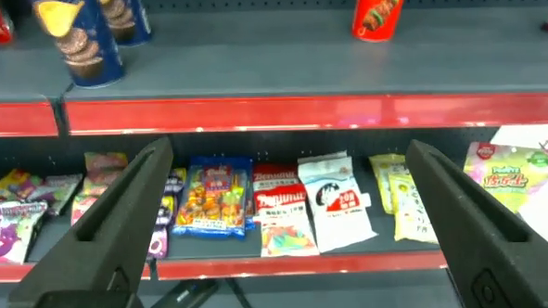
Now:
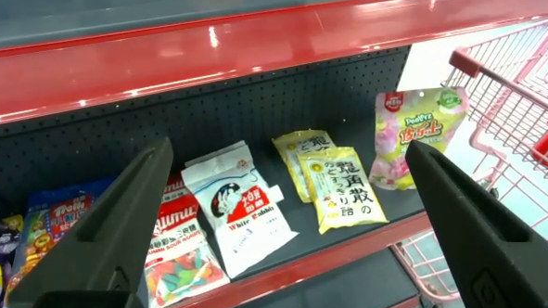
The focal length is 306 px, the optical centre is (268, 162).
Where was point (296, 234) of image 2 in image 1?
[375, 234]
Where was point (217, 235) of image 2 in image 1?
[315, 218]
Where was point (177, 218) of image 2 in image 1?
[291, 198]
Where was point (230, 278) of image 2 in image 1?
[320, 252]
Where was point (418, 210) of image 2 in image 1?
hidden
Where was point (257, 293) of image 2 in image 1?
[338, 269]
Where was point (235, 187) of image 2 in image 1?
[336, 187]
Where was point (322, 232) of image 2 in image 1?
[396, 239]
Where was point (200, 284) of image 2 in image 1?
[298, 249]
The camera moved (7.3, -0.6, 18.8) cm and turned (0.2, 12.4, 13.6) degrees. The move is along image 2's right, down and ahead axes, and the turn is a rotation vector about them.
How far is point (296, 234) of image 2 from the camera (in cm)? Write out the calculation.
Match in image 1: (375, 234)
Lens distortion: small
With the camera's turn undone = (375, 234) rotated by (-0.2, -12.4, -13.6) degrees = (319, 213)
Shift in x = 319 - 296 = 23 px
Pixels from centre = 319 - 268 = 51 px
Depth = (focal length · move right - pixels from centre · move ahead) / shift = (306 · 7.3 - 51 · 18.8) / 23 = (2233.8 - 958.8) / 23 = 1275 / 23 = 55.4 cm
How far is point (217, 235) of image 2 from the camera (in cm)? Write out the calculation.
Match in image 1: (315, 218)
Lens distortion: small
With the camera's turn undone = (315, 218) rotated by (-0.2, -12.4, -13.6) degrees = (261, 214)
Shift in x = 261 - 217 = 44 px
Pixels from centre = 261 - 268 = -7 px
Depth = (focal length · move right - pixels from centre · move ahead) / shift = (306 · 7.3 - (-7) · 18.8) / 44 = (2233.8 - (-131.6)) / 44 = 2365.4 / 44 = 53.8 cm
